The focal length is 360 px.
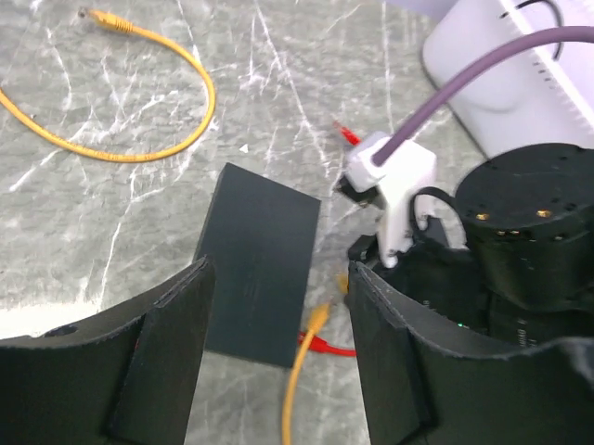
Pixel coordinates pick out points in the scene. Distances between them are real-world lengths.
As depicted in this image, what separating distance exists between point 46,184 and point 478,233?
30.1 centimetres

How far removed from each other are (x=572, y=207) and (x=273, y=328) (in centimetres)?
22.1

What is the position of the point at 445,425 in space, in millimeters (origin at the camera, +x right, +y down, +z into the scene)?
(25, 34, 61)

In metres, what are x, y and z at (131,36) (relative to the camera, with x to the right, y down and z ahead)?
(-0.162, -0.186, 0.355)

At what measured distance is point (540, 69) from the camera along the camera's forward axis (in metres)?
0.42

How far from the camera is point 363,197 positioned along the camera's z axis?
0.22 m

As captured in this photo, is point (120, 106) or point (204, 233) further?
point (120, 106)

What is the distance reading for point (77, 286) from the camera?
266mm

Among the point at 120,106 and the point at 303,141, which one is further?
the point at 303,141

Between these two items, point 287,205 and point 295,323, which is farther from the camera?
point 287,205

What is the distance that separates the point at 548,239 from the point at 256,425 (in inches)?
9.88

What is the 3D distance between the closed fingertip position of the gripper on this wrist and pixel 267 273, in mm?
162

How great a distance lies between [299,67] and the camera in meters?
0.44

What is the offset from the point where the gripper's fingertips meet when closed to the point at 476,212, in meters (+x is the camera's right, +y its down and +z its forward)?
(0.083, -0.023, 0.004)

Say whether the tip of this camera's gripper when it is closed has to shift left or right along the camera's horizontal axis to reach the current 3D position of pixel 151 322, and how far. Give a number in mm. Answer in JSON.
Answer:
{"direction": "left", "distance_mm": 28}

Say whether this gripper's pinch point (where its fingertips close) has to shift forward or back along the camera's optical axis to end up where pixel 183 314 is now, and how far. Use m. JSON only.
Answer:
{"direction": "back", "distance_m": 0.041}

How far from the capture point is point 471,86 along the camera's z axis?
1.659 ft

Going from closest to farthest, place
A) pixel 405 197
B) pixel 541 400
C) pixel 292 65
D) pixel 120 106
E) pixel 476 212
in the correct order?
pixel 541 400
pixel 476 212
pixel 405 197
pixel 120 106
pixel 292 65

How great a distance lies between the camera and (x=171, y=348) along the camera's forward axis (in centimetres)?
9.9

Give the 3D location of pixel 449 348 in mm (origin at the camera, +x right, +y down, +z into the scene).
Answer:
(28, 22, 64)

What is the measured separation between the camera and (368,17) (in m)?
0.54

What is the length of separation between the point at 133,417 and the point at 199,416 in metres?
0.23

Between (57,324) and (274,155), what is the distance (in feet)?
0.80

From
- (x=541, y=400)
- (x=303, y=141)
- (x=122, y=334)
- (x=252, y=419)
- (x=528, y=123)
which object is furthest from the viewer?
(x=528, y=123)

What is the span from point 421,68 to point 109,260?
515 mm

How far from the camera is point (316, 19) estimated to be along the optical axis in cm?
48.7

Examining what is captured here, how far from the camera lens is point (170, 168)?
0.33 m
